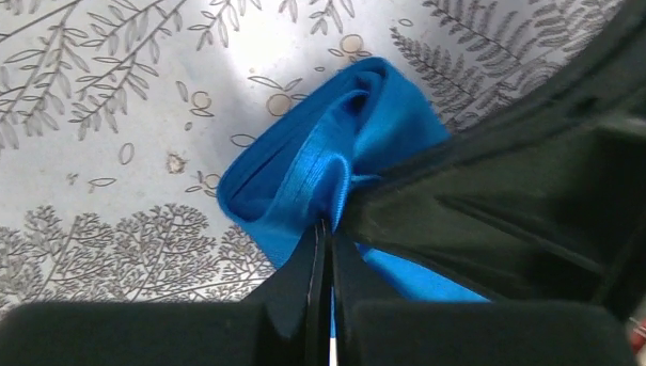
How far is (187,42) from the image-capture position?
5.86 inches

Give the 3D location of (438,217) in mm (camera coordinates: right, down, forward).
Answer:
(35, 10, 138)

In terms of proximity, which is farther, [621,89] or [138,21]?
[138,21]

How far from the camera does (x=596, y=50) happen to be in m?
0.123

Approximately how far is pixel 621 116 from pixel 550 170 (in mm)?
22

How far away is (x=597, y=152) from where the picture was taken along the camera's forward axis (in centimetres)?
11.3

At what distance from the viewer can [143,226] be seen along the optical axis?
0.161m

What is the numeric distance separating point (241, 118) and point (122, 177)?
0.044 metres

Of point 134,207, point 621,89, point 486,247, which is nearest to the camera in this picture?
point 621,89

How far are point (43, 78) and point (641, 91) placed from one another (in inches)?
6.42

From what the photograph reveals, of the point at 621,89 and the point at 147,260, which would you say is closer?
the point at 621,89

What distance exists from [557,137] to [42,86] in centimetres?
14.9

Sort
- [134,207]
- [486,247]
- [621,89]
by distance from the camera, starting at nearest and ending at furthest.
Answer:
[621,89] < [486,247] < [134,207]

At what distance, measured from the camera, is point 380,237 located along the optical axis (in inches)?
5.79

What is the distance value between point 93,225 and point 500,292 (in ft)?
0.437

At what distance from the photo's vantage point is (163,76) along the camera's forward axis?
15.0cm

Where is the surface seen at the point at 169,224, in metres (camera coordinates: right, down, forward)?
(-0.054, 0.015, 0.163)

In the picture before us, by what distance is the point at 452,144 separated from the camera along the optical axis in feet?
0.453

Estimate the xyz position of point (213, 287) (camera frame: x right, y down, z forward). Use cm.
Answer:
(-4.1, 3.9, 17.3)

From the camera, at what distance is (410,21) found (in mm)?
166

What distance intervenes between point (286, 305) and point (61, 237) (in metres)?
0.109

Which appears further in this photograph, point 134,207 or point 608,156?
point 134,207

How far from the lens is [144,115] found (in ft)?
0.497
